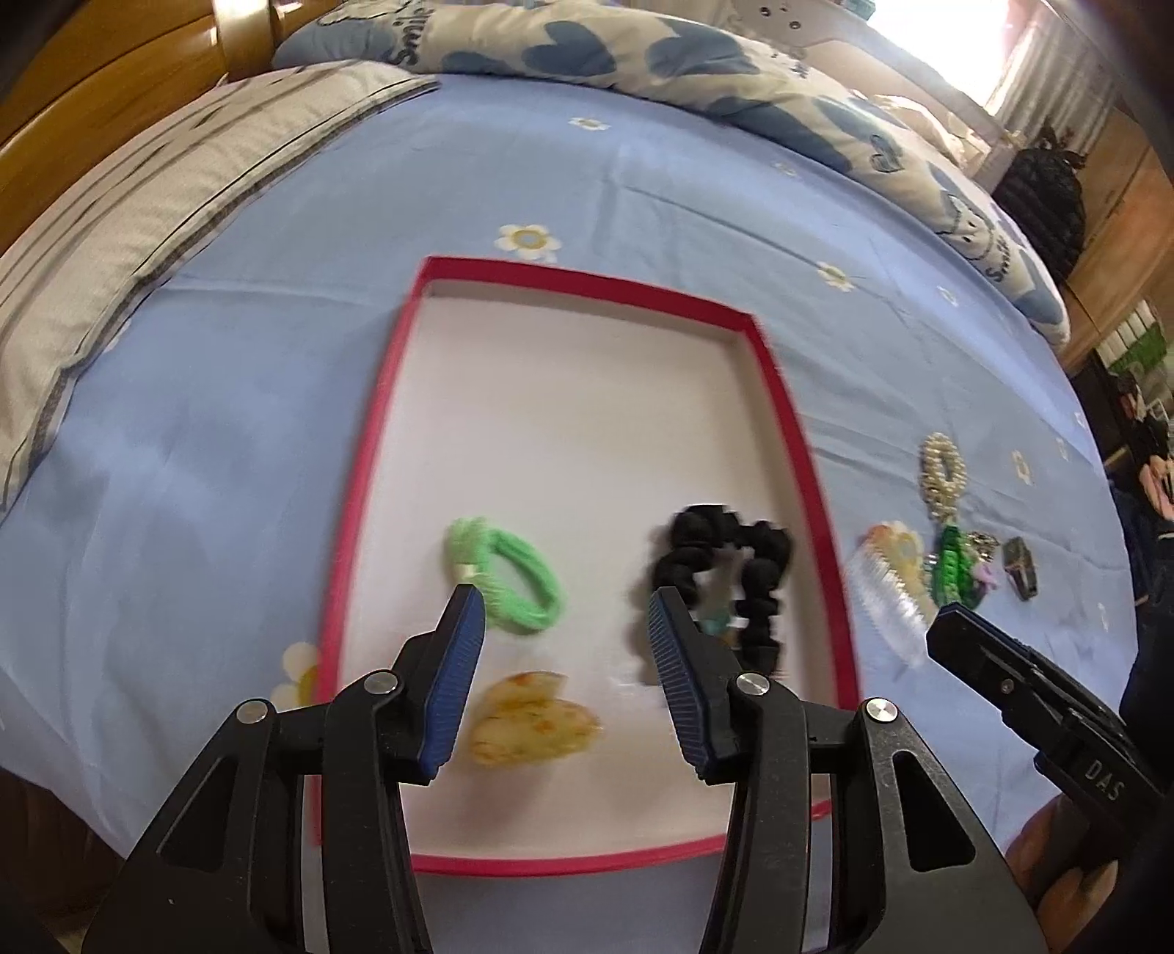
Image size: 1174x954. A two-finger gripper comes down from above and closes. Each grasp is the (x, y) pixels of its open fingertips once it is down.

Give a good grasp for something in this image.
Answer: [[512, 647], [542, 785]]

